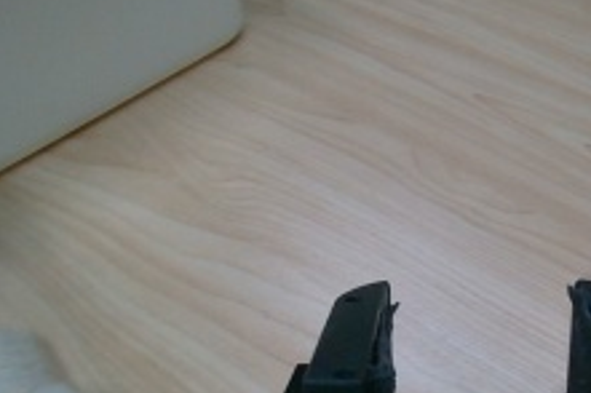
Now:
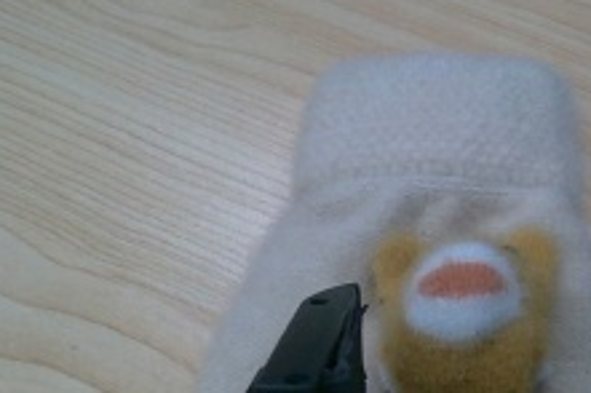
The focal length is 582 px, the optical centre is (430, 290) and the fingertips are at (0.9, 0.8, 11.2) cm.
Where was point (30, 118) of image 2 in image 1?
[392, 266]
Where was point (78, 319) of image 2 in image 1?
out of view
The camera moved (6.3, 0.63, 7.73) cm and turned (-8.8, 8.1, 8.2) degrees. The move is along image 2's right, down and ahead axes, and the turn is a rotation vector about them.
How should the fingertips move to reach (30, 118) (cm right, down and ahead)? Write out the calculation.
Same point in image 1: (392, 266)
Lens distortion: small
Without the rotation = (392, 266) rotated by (8.8, -8.1, -8.2) degrees = (297, 186)
Shift in x = 297 - 30 = 267 px
Pixels from centre = 297 - 430 = -133 px
Depth = (focal length * move right - pixels from centre * move ahead) / shift = (582 * 6.3 - (-133) * 7.73) / 267 = (3666.6 - (-1028.09)) / 267 = 4694.69 / 267 = 17.6 cm
Right of the camera = (x - centre x) * depth / focal length = (30 - 430) * 17.6 / 582 = -12.1 cm
Down from the camera = (y - centre y) * depth / focal length = (118 - 290) * 17.6 / 582 = -5.2 cm
Offset = (right, down, depth) - fingertips = (-12.1, -5.2, 17.6) - (0.9, 0.8, 11.2) = (-13.0, -6.0, 6.4) cm
Would the fingertips close on that exact spot? no
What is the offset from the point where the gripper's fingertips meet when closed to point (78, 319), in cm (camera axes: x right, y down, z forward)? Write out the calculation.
Same point in image 1: out of view, so can't triangulate
Estimated depth ~ 14.2 cm
Right of the camera = (x - centre x) * depth / focal length = (78 - 430) * 14.2 / 582 = -8.6 cm
Down from the camera = (y - centre y) * depth / focal length = (319 - 290) * 14.2 / 582 = 0.7 cm
Offset = (right, down, depth) - fingertips = (-8.6, 0.7, 14.2) - (0.9, 0.8, 11.2) = (-9.5, -0.1, 3.0) cm
Would the fingertips close on that exact spot? no
